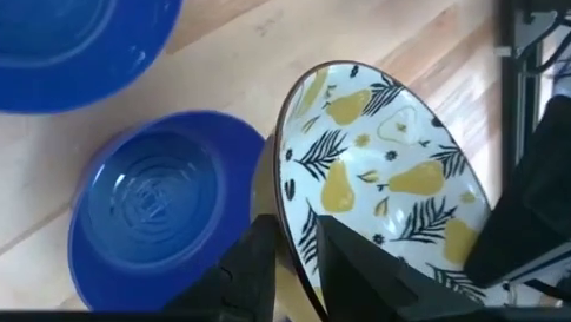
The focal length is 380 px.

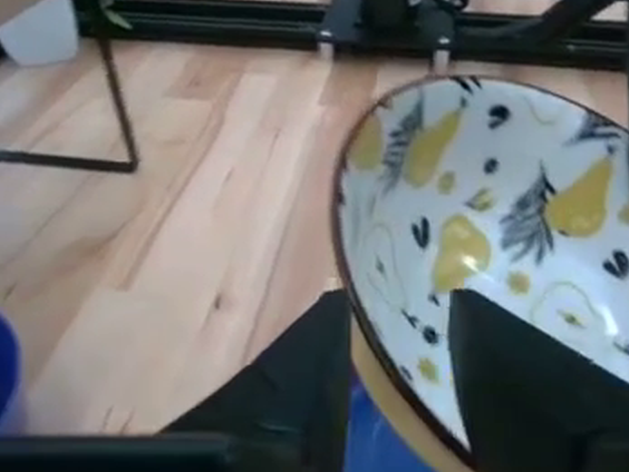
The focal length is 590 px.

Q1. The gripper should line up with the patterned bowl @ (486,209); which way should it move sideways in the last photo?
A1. right

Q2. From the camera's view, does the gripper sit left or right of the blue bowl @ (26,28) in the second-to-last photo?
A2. right

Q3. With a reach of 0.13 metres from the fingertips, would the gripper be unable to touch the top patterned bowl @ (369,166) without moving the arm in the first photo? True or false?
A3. false

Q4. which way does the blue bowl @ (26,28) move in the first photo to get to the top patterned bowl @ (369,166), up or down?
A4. down

